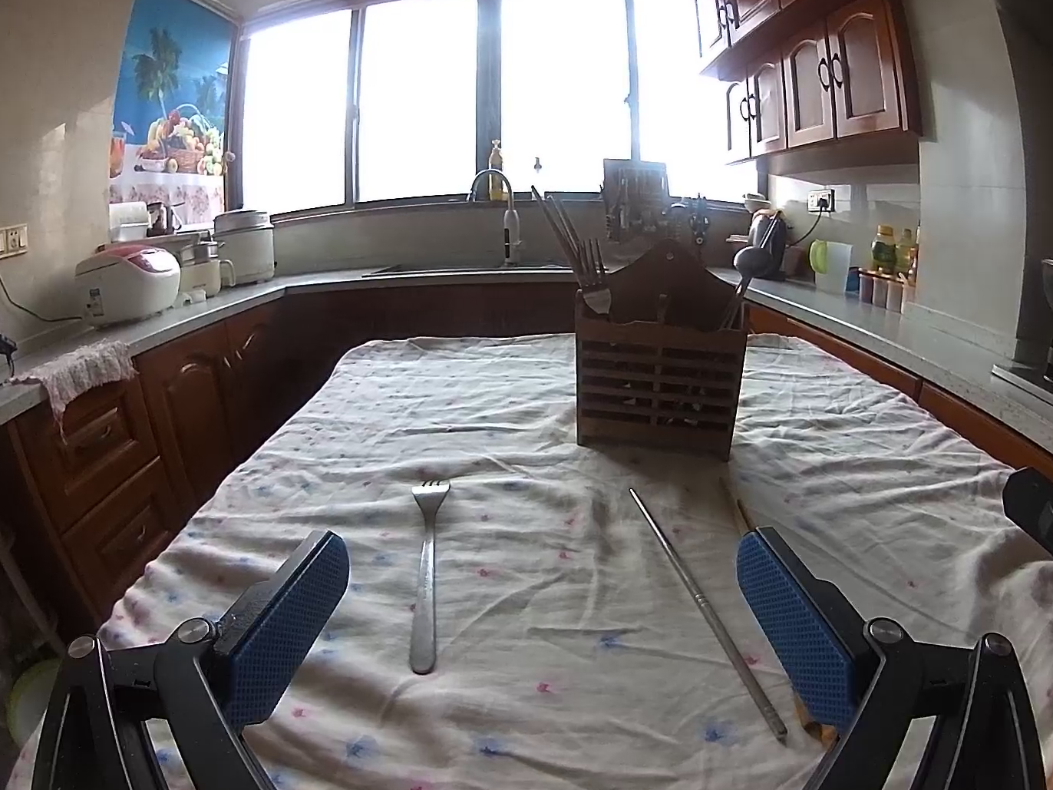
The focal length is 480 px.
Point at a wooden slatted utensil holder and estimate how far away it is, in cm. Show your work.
Position in the image: (652, 381)
Edge pixels: (576, 337), (744, 355)
Span in the image = √((744 - 576)² + (355 - 337)²) = 169 px
Real span ≈ 14.4 cm
Depth = focal length · real span / span in the image = 480 · 14.4 / 169 = 40.9 cm
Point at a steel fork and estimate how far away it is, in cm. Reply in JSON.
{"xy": [430, 493], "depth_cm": 32.8}
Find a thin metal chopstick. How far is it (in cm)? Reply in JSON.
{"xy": [759, 697], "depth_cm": 16.9}
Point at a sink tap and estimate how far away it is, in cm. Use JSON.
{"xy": [512, 229], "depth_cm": 175.2}
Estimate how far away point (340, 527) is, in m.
0.301
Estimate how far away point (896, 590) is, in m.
0.215
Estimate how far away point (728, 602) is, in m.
0.234
